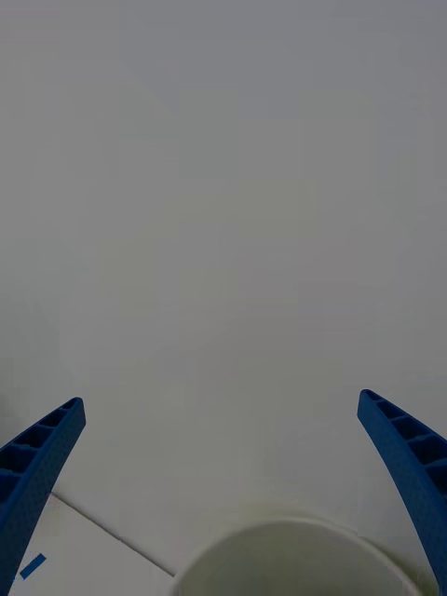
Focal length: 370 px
what depth is the spot at pixel (x=155, y=463) at
Answer in cm.
=> It's about 43.4 cm away.
Does the camera see the spot at pixel (x=351, y=143) from a shorter distance than the spot at pixel (x=306, y=478)?
=> yes
How far off is the spot at pixel (x=157, y=399) from whoever took this picture in cm?
=> 38.2 cm from the camera.
I need to know: is the spot at pixel (x=209, y=437) over 20 cm from the camera?
=> yes
how far away is the spot at pixel (x=345, y=313) from the camera in this shot
Answer in cm.
=> Roughly 24.7 cm.
